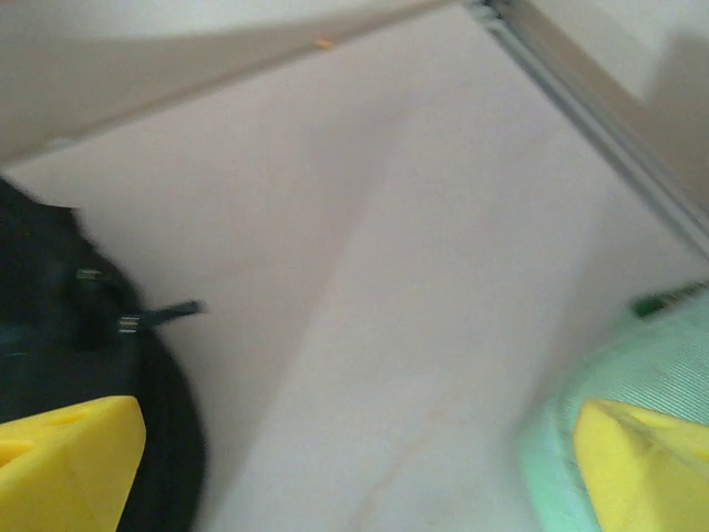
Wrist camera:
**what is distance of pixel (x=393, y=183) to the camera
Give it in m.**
0.36 metres

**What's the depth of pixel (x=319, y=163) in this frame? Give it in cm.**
39 centimetres

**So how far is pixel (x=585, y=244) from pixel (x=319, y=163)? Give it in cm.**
22 centimetres

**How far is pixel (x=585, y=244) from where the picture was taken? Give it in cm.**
31 centimetres

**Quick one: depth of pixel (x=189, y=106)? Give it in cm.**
45 centimetres

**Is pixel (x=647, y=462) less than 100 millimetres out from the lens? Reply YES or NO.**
YES

